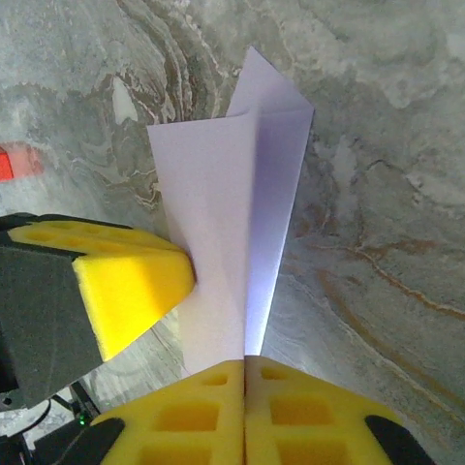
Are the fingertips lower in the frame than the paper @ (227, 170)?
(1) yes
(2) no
(1) yes
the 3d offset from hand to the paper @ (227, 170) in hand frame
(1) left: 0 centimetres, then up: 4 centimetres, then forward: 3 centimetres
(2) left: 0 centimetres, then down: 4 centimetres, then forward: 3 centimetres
(1) left: 0 centimetres, then up: 4 centimetres, then forward: 3 centimetres
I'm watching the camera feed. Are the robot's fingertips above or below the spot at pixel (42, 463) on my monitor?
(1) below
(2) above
(2) above
